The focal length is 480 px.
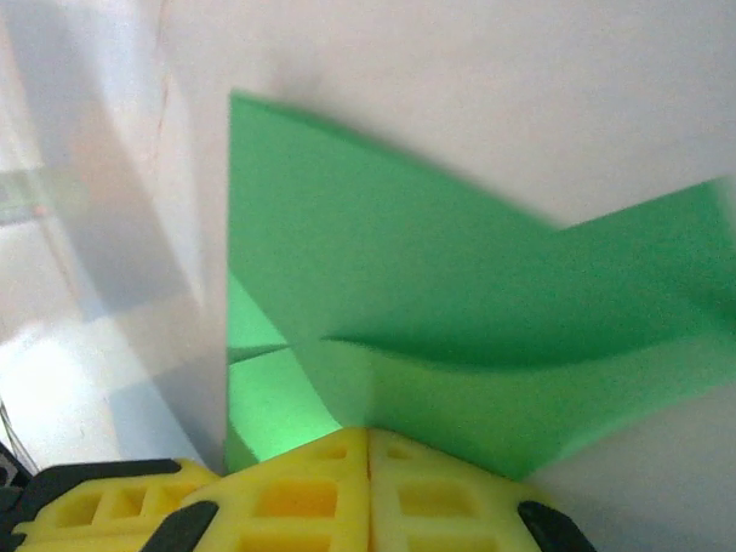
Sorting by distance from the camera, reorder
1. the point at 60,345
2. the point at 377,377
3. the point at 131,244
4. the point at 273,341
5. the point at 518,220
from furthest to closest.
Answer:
the point at 60,345 → the point at 131,244 → the point at 273,341 → the point at 377,377 → the point at 518,220

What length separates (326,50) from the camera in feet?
0.243

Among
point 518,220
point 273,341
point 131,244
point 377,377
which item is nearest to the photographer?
point 518,220

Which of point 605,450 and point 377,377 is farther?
point 377,377

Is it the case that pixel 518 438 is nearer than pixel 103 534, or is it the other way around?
pixel 518 438

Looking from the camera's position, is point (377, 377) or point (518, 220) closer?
point (518, 220)

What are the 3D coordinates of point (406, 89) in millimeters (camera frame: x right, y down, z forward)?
(5, -26, 66)

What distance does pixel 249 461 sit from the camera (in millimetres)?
128

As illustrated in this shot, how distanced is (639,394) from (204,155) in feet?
0.310

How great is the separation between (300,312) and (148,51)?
0.072 m

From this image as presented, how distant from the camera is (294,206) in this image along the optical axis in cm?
8.8

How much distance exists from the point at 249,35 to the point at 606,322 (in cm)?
7.5

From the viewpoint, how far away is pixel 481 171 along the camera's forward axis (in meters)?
0.062

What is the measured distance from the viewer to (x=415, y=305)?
0.075m

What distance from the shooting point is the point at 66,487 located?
0.128 m

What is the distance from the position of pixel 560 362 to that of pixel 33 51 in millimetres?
194

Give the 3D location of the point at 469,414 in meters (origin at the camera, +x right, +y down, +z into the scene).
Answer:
(0.016, 0.021, 0.073)

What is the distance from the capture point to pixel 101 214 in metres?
0.161

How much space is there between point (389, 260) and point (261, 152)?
34mm

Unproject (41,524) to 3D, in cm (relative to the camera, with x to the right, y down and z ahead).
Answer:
(-8.1, 6.2, 11.6)

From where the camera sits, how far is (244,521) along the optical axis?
59 millimetres

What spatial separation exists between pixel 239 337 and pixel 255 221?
0.034 m

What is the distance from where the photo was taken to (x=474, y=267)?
6.5cm
